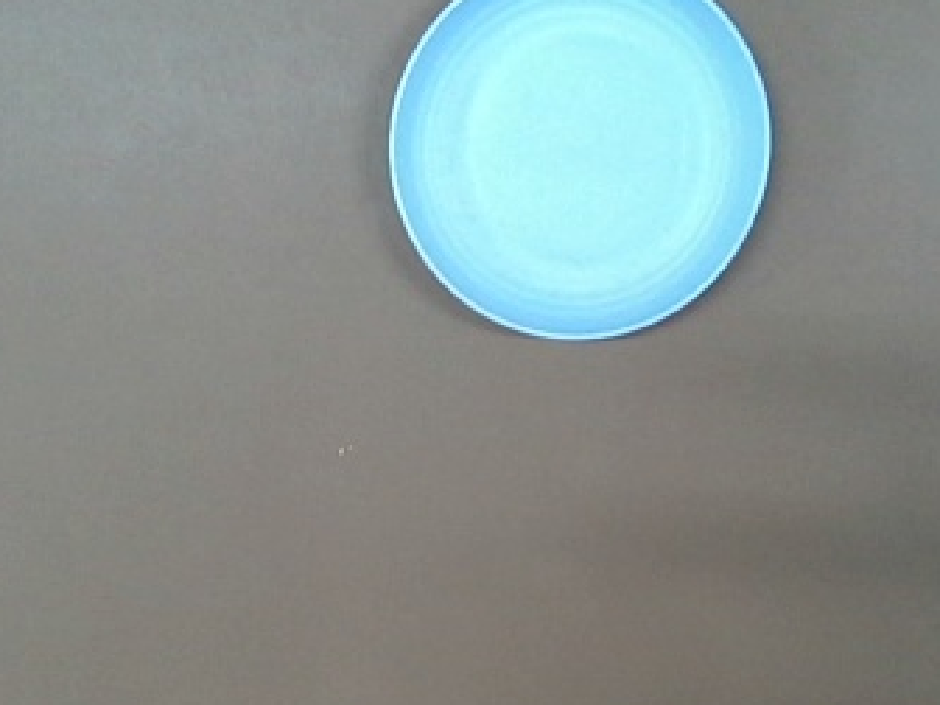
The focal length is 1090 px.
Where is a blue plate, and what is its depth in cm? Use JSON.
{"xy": [580, 113], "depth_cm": 58.0}
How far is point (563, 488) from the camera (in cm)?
63.1
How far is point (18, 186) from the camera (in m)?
0.605
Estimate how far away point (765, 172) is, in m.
0.567
